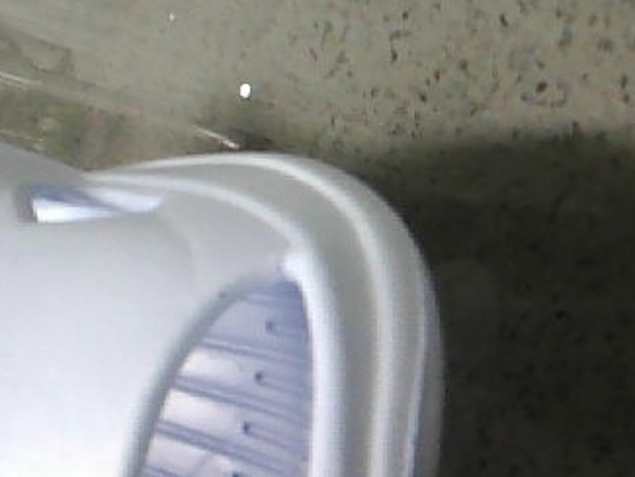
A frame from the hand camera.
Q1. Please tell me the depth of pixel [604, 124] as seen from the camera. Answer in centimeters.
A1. Estimated at 18.7 centimeters.

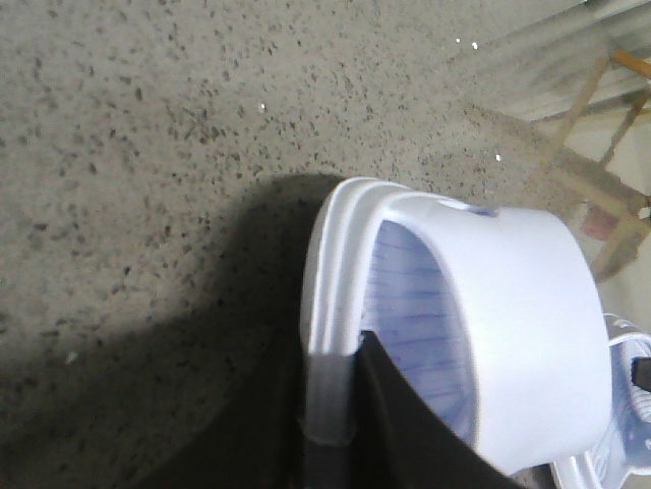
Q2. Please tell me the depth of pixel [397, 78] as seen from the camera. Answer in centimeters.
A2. Estimated at 23.5 centimeters.

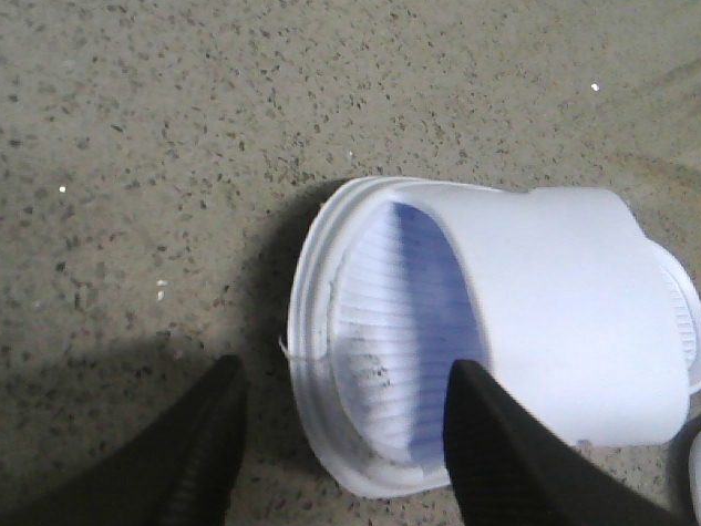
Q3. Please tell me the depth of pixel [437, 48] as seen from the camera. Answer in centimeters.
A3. Estimated at 24.5 centimeters.

